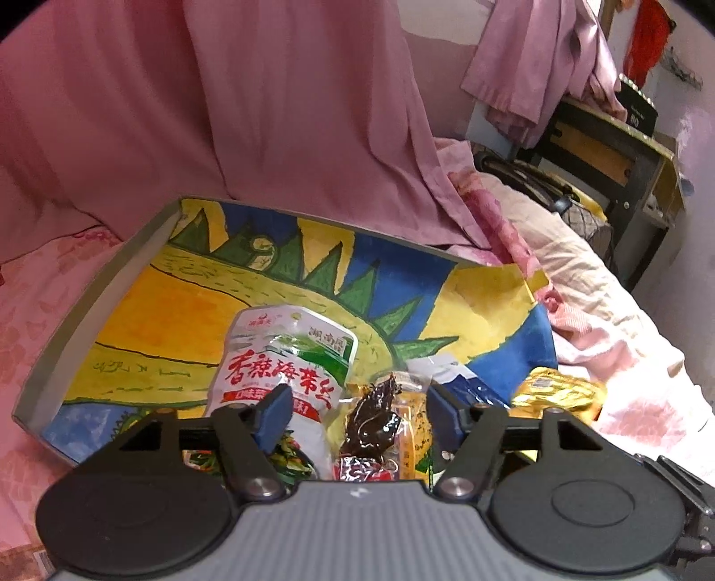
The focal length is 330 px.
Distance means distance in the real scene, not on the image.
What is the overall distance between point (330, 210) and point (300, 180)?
71 millimetres

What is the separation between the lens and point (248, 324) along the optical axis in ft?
0.741

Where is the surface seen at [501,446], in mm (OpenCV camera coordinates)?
(38, 36, 78)

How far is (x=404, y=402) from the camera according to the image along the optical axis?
20.0 centimetres

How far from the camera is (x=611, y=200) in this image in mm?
545

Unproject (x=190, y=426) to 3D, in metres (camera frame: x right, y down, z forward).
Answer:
(-0.048, 0.032, 0.081)

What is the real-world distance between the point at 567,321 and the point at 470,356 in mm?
139

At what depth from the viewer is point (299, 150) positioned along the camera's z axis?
0.419 m

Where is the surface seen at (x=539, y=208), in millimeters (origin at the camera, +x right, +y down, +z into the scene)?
(250, -142, 400)

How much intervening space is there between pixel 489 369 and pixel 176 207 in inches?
12.41

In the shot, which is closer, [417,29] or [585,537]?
[585,537]

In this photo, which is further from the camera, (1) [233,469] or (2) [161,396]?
(2) [161,396]

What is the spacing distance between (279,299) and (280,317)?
0.033 meters

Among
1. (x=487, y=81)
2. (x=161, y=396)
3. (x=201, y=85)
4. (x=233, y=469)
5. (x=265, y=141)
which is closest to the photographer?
(x=233, y=469)

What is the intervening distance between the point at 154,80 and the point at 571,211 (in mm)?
621

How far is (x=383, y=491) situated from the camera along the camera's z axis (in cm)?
6.0

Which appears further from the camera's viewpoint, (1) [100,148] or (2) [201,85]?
(2) [201,85]

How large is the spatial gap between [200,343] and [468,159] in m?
0.432

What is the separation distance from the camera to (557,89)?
509 millimetres

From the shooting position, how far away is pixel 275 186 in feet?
1.406

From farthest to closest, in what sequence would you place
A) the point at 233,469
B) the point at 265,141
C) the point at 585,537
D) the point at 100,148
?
1. the point at 265,141
2. the point at 100,148
3. the point at 233,469
4. the point at 585,537

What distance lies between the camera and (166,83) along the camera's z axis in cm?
28.1

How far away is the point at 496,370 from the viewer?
0.821 ft
